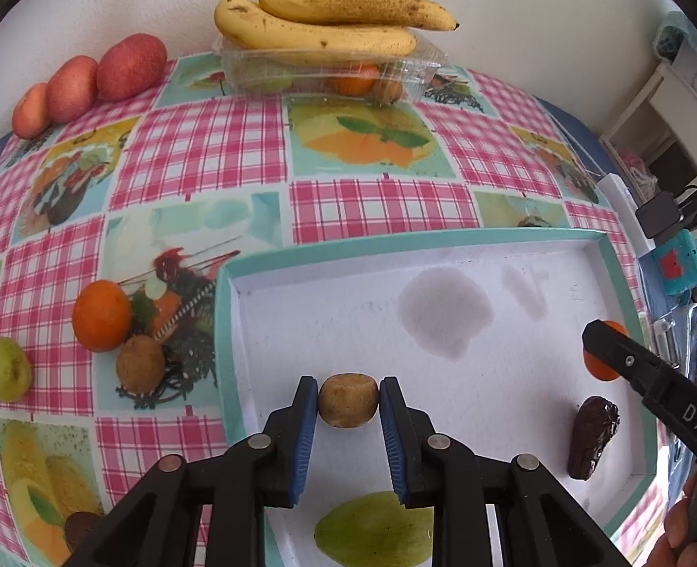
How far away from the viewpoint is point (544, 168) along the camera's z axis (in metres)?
0.237

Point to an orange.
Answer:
(602, 368)

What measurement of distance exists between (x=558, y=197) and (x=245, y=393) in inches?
11.70

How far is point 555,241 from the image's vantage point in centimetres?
18.3

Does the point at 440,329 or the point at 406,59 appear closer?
the point at 440,329

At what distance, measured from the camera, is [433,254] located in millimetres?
160

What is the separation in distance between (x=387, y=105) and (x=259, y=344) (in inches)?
8.78

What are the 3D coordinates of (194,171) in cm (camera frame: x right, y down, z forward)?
(-9.8, -7.4, 16.4)

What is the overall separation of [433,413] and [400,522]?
0.061 metres

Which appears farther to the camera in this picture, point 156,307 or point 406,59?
point 406,59

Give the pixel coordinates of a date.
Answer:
(593, 437)

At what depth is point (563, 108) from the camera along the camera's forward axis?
377 mm

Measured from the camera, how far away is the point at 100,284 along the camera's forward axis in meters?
0.107

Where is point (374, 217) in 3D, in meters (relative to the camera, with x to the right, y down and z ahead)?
(0.015, -0.039, 0.173)

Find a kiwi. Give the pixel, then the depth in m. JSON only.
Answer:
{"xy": [348, 401], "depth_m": 0.112}

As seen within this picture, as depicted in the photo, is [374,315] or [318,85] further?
[318,85]

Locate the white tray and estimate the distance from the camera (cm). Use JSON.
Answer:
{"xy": [291, 314], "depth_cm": 14.2}

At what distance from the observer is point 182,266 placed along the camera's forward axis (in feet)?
0.472

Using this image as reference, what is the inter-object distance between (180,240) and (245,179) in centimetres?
5.3

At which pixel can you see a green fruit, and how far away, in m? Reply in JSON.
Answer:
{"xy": [374, 533], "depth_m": 0.080}

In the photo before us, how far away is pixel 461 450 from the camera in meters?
0.070

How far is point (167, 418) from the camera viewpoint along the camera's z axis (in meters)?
0.114
